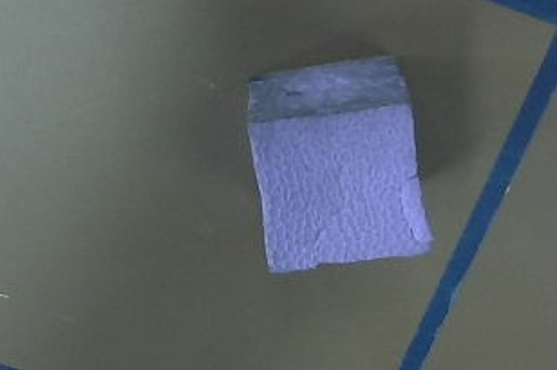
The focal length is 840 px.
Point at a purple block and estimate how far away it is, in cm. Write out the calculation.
Location: (339, 188)
Edges: (255, 176), (416, 153)
Size in the image = sqrt((416 - 255)^2 + (176 - 153)^2) = 163 px
Physical size: about 5.5 cm
Distance from the camera = focal length * physical size / size in the image = 840 * 5.5 / 163 = 28.3 cm
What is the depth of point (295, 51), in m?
0.324
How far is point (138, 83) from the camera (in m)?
0.331
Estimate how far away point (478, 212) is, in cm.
34.6
